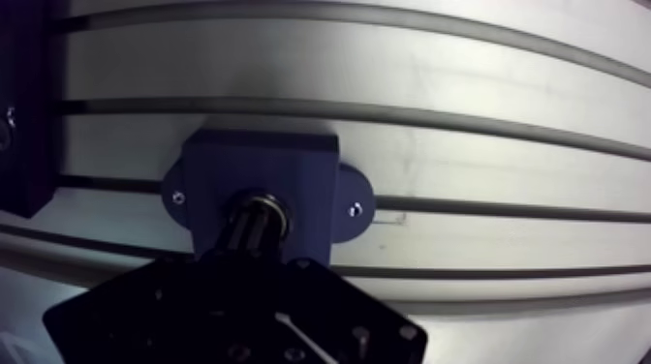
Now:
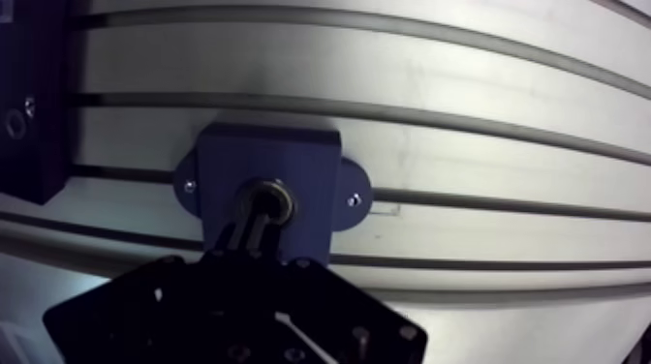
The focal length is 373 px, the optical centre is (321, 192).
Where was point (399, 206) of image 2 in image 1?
[404, 214]
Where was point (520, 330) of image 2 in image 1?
[532, 339]
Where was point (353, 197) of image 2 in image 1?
[353, 206]
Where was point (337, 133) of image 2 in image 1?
[335, 137]
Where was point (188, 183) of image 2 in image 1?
[177, 194]
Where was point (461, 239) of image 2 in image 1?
[471, 248]
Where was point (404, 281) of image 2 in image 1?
[410, 292]
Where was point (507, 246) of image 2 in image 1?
[519, 254]
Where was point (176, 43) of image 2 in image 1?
[160, 43]
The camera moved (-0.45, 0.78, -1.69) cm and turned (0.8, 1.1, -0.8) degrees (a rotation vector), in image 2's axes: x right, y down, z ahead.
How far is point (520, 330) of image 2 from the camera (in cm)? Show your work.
Match in image 1: (532, 339)
Lens distortion: too large to triangulate
Depth by eye ≈ 26.3 cm
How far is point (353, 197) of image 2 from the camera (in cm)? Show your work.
Match in image 1: (353, 206)
Lens distortion: small
With the camera's turn undone = (353, 206) rotated by (-0.8, -1.1, 0.8) degrees = (346, 212)
Shift in y = 212 - 197 = 15 px
Pixels from centre = 212 - 192 = 20 px
Depth = (focal length · move down - pixels from centre · move ahead) / shift = (373 · 0.78 - 20 · (-1.69)) / 15 = (290.94 - (-33.8)) / 15 = 324.74 / 15 = 21.6 cm
